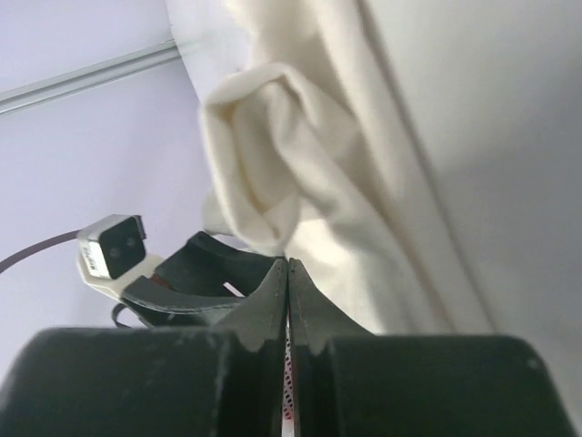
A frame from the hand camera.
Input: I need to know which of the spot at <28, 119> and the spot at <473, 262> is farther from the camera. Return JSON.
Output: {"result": "spot at <28, 119>"}
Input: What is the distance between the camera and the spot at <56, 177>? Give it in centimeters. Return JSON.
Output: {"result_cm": 69.7}
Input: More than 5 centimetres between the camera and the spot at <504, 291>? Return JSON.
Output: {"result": true}
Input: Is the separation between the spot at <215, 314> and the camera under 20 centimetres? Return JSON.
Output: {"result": false}
